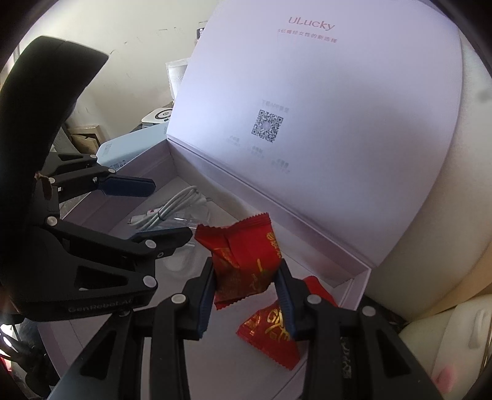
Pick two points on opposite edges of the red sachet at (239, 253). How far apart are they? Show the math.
Actual span ≈ 4.1 cm
Opposite edges: (231, 225), (252, 294)
Span in pixels = sqrt((252 - 231)^2 + (294 - 225)^2) = 72 px
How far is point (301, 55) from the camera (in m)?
0.087
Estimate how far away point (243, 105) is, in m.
0.121
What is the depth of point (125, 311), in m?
0.063
